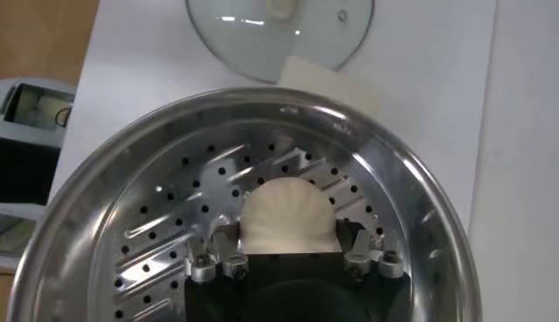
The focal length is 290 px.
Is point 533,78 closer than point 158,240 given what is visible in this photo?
No

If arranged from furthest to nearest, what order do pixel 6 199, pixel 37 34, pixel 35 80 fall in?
pixel 37 34
pixel 35 80
pixel 6 199

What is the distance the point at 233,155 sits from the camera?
0.261m

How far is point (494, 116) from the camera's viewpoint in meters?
0.441

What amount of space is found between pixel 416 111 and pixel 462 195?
0.141 metres

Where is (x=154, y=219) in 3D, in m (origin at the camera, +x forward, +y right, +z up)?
(0.250, -0.111, -0.046)

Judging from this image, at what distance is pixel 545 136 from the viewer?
1.455ft

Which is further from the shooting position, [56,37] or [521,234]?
[56,37]

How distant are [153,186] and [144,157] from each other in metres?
0.030

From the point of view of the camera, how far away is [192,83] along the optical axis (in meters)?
0.411

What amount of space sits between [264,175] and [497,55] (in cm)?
44.2

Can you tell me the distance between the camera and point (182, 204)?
0.253 meters

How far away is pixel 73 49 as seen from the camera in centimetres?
110.5

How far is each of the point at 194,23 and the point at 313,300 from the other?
41.5 cm

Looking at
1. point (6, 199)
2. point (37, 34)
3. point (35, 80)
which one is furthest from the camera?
point (37, 34)

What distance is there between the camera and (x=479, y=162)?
432 millimetres

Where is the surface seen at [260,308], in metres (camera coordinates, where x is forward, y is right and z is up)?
(0.130, -0.009, -0.064)

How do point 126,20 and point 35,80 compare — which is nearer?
point 126,20

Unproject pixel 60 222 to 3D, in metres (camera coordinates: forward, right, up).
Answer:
(0.182, -0.141, -0.036)

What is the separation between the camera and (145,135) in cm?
20.6

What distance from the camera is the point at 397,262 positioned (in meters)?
0.155

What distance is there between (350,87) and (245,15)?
188 millimetres

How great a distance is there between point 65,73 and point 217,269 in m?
1.299
